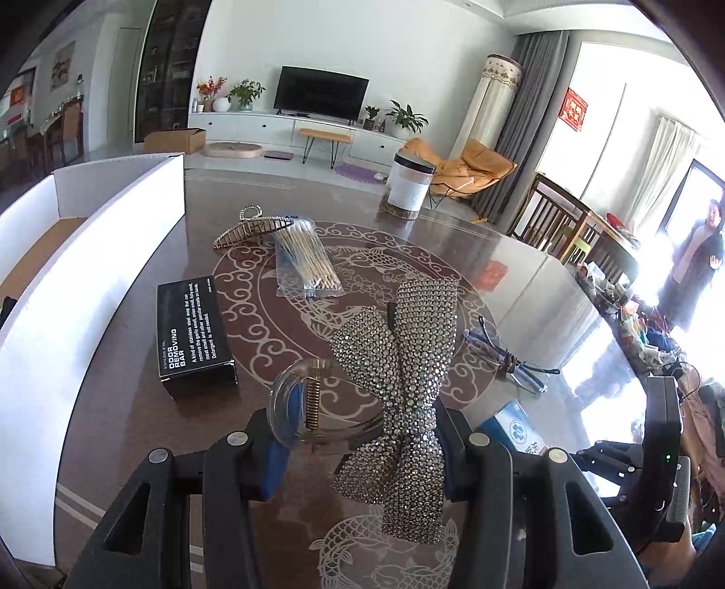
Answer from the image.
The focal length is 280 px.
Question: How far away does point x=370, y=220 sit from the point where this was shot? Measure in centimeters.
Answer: 48.1 cm.

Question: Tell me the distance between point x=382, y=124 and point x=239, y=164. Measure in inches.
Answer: About 60.3 in apart.

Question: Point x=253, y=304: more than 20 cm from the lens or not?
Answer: yes

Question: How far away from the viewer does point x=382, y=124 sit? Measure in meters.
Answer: 2.455 m or so.

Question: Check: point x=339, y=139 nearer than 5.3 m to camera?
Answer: yes

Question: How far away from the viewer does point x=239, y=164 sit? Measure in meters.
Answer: Looks like 2.038 m.

